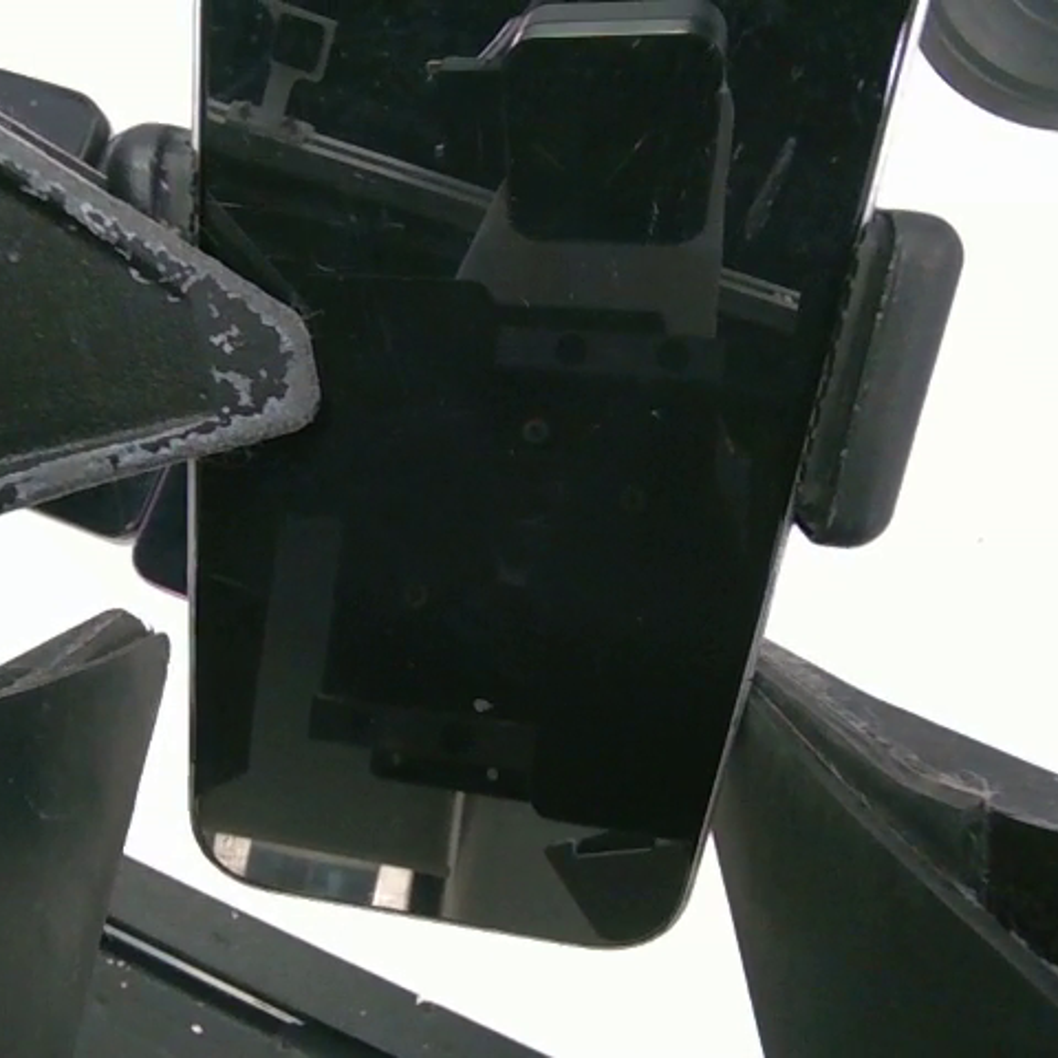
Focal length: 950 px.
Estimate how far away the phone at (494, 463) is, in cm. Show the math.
Real span ≈ 6.2 cm
Endpoints: (230, 455), (796, 474)
Span in the image = √((796 − 230)² + (474 − 455)²) = 566 px
Distance from the camera = focal length × real span / span in the image = 950 × 6.2 / 566 = 10.4 cm
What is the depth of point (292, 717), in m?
0.117
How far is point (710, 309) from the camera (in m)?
0.098
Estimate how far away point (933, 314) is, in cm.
9.4
